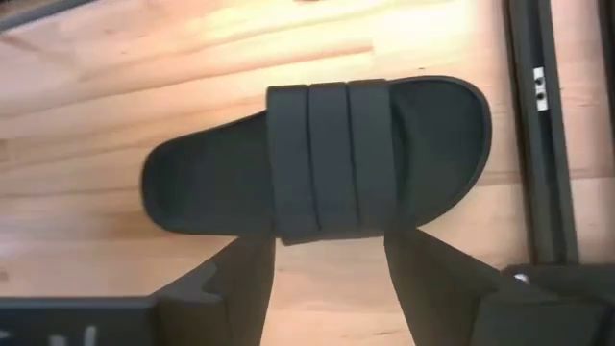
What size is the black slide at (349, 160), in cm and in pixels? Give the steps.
Actual span ≈ 27.0 cm
Edges: (143, 174), (488, 151)
Apparent span = √((488 − 143)² + (174 − 151)²) = 346 px
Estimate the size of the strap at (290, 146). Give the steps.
Actual span ≈ 9.9 cm
Edges: (285, 86), (298, 238)
Apparent span = √((298 − 285)² + (238 − 86)²) = 153 px
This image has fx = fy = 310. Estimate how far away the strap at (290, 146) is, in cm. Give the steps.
Depth = focal length × actual span ÷ apparent span = 310 × 9.9 ÷ 153 = 20.1 cm
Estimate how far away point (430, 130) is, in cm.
21.0
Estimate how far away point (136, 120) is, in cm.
30.8
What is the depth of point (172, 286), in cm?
6.1
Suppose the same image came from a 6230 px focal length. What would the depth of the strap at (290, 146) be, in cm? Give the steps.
Depth = focal length × actual span ÷ apparent span = 6230 × 9.9 ÷ 153 = 403.1 cm
